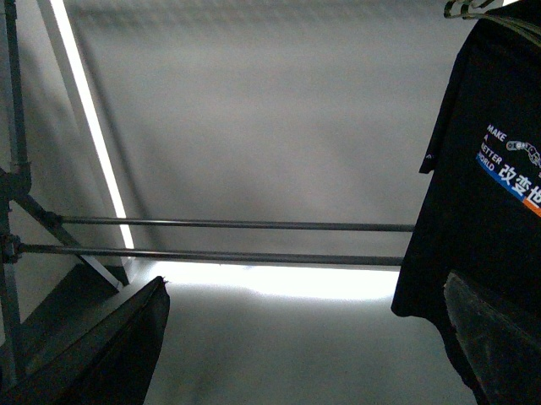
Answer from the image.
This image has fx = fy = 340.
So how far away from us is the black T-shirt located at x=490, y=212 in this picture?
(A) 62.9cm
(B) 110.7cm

A

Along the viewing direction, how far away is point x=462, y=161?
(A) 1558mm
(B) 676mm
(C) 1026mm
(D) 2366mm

B

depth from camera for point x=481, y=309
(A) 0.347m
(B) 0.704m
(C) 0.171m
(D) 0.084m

D

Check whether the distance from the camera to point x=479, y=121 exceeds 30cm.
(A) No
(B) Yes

B

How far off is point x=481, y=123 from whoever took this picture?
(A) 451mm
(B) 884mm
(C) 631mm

C

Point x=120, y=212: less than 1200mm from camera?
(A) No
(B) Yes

A

